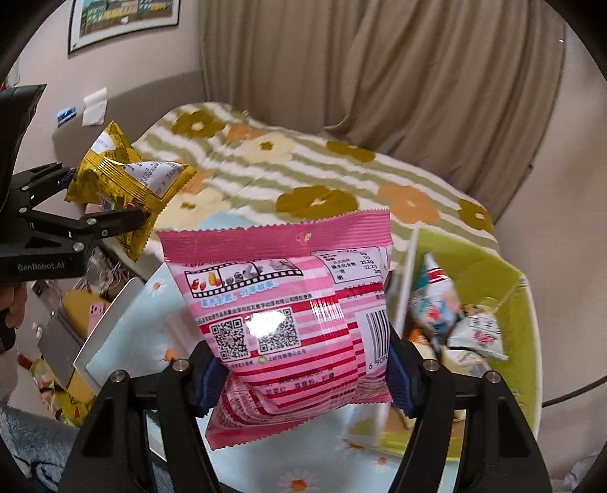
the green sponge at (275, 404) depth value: not in the image
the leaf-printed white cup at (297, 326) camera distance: not found
less depth (point (220, 324) vs point (208, 138)): point (220, 324)
pink snack bag in view: yes
